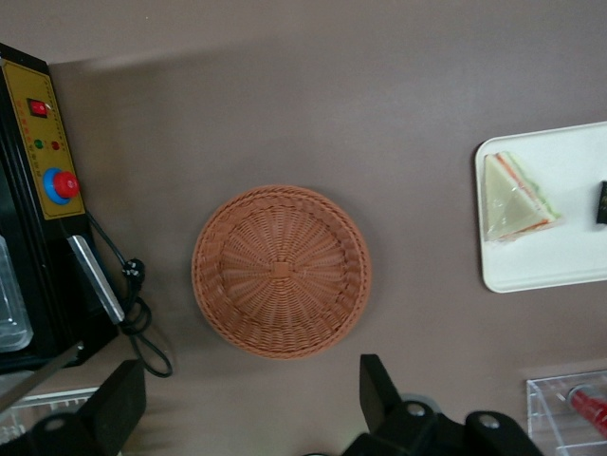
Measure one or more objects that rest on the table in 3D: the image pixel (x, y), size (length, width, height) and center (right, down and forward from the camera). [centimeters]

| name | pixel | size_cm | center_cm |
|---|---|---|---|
| brown wicker basket | [281, 272] | [28.6, 28.4, 5.4] | [-3.6, 7.4, 62.8] |

